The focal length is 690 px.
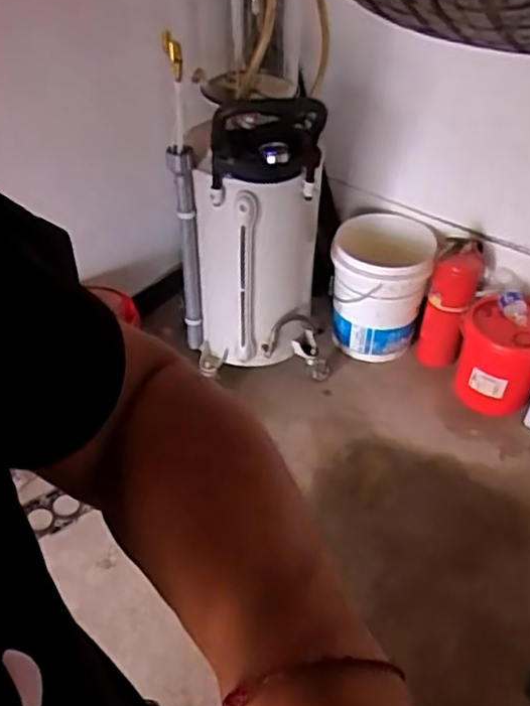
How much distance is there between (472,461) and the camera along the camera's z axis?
182.7 centimetres

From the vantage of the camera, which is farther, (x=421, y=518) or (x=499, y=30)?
(x=421, y=518)

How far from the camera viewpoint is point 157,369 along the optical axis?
0.340 m

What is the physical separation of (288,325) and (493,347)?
566mm

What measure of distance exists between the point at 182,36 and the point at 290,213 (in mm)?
429

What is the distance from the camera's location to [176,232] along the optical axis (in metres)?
1.738

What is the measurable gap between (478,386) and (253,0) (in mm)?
1134

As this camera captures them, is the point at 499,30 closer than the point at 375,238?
Yes

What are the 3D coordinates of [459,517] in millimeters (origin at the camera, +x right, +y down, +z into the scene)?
(512, 432, 1756)

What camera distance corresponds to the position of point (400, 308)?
1.990 metres

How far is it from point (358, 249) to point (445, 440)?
1.914 feet

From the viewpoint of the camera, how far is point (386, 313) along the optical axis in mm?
1999

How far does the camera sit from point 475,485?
70.31 inches

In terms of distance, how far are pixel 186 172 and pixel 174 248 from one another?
0.746 ft

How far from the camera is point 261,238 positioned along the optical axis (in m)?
1.659

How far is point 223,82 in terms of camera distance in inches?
63.28

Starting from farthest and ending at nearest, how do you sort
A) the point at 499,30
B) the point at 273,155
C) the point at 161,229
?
the point at 161,229 → the point at 273,155 → the point at 499,30

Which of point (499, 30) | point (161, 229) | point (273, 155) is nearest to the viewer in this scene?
point (499, 30)

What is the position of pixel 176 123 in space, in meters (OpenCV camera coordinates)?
(-0.191, -0.496, 1.556)

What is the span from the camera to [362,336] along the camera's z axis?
6.828ft

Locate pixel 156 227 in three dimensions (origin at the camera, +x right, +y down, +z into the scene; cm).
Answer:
(-26.8, -30.8, 175.0)

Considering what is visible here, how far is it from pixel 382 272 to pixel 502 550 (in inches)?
31.08

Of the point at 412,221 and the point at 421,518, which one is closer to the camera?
the point at 421,518
